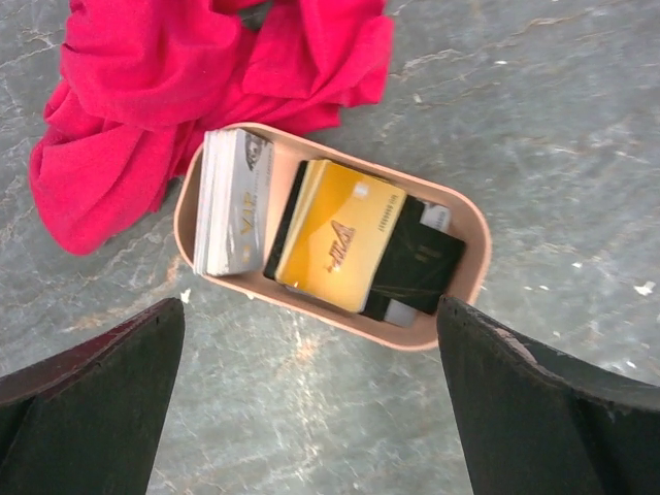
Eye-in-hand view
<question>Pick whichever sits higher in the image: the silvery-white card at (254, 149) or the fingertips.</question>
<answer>The silvery-white card at (254, 149)</answer>
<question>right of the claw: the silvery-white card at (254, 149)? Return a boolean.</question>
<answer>False</answer>
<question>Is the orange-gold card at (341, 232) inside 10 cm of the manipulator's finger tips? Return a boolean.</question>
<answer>False</answer>
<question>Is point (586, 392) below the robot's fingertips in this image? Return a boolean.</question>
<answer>True</answer>
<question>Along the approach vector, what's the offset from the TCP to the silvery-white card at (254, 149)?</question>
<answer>0.147 m</answer>
